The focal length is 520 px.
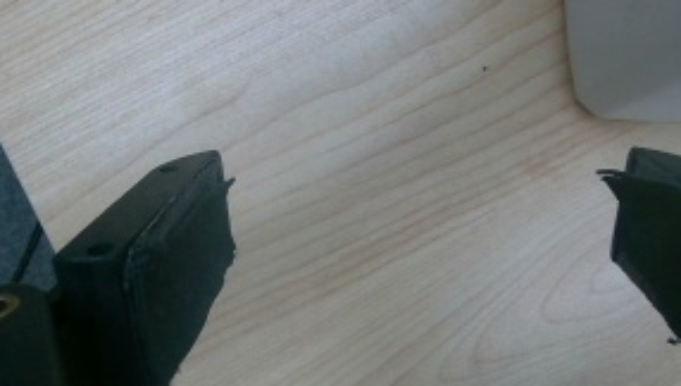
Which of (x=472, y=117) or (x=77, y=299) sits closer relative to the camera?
(x=77, y=299)

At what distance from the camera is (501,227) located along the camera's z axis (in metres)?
0.192

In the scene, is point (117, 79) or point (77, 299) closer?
point (77, 299)

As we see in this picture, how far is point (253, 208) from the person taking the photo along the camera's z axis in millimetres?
197

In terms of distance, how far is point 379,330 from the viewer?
0.191 meters

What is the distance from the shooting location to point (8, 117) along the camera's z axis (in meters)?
0.204

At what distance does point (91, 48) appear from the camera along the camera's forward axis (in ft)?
0.669

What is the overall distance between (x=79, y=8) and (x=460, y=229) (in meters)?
0.167

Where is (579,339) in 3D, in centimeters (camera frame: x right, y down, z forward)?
(9.1, 5.6, 18.8)

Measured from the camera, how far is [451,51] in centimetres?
19.8

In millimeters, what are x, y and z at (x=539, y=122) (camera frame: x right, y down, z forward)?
(77, -27, 195)

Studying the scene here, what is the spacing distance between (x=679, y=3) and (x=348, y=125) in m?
0.114

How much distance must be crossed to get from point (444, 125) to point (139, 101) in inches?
4.55

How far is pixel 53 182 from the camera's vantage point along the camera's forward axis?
201 mm

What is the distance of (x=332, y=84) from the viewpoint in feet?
0.653

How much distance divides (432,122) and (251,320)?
10.0 cm

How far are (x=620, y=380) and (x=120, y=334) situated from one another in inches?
7.22

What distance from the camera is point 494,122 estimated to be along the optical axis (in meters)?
0.195

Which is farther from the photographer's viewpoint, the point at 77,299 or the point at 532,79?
the point at 532,79

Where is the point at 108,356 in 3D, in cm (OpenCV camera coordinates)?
(-3.3, 2.3, 7.6)

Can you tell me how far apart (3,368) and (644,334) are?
0.660ft
